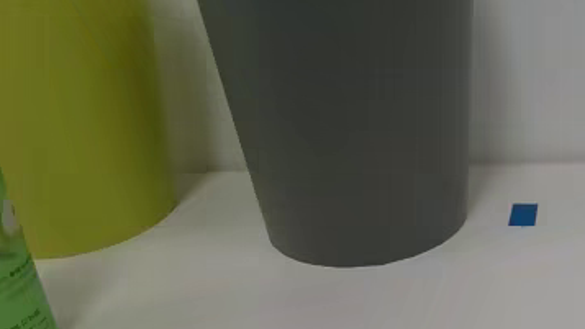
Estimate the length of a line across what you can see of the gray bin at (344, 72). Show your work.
Real span ≈ 16.2 cm
Edges: (229, 105), (467, 71)
Apparent span = √((467 - 229)² + (105 - 71)²) = 240 px
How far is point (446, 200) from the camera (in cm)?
44.9
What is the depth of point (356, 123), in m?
0.40
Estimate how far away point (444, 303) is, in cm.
38.8
